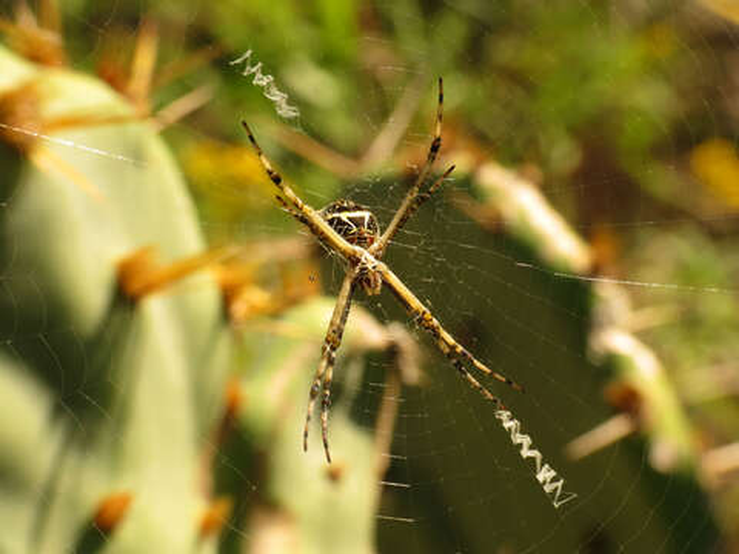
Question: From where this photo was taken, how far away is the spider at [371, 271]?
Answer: 14.9 centimeters

